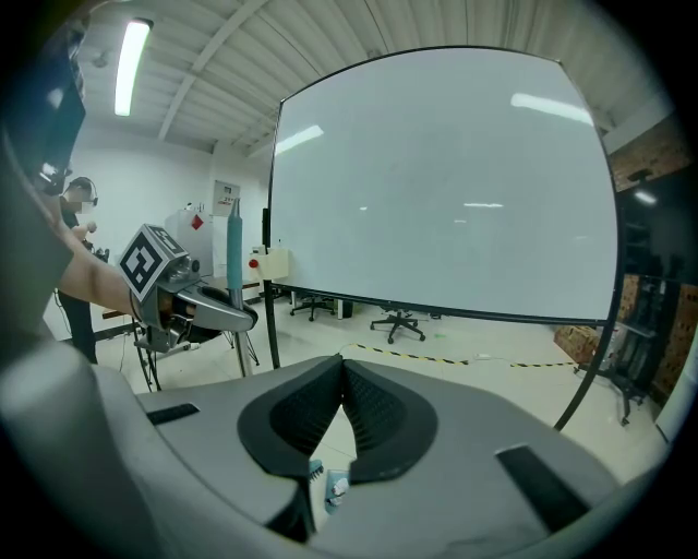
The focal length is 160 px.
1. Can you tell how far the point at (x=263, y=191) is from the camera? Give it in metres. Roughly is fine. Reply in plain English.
Relative to the camera, the point at (x=263, y=191) sits at a depth of 2.8 meters.
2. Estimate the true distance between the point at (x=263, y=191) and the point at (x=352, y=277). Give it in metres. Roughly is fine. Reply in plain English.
The Euclidean distance from the point at (x=263, y=191) to the point at (x=352, y=277) measures 3.3 meters.
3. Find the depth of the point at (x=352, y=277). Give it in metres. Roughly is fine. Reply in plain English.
The camera is separated from the point at (x=352, y=277) by 0.5 meters.
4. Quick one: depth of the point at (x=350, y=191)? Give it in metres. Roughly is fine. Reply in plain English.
From the lens, the point at (x=350, y=191) is about 0.4 meters away.
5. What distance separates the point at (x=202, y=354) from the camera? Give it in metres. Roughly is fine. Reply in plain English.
From the look of it, the point at (x=202, y=354) is 1.2 meters from the camera.
